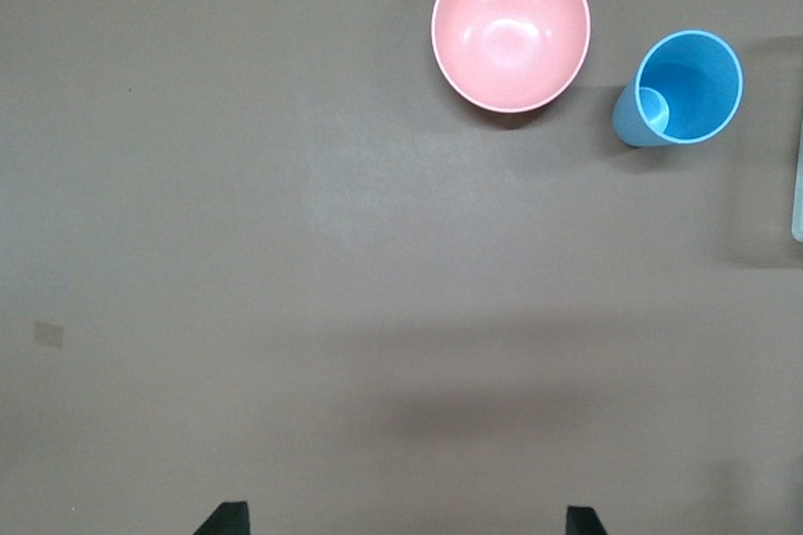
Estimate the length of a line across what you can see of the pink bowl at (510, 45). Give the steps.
Physical size ~ 13.3 cm
Edge pixels: (434, 49), (586, 49)
Size in the image = 586 - 434 = 152 px
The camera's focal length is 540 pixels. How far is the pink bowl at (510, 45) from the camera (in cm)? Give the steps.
Distance from the camera = focal length * physical size / size in the image = 540 * 13.3 / 152 = 47.2 cm
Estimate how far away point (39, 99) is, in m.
0.511
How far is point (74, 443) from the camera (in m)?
0.568
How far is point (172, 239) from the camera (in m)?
0.533
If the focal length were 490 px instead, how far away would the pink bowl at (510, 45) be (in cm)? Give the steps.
Distance from the camera = focal length * physical size / size in the image = 490 * 13.3 / 152 = 42.9 cm
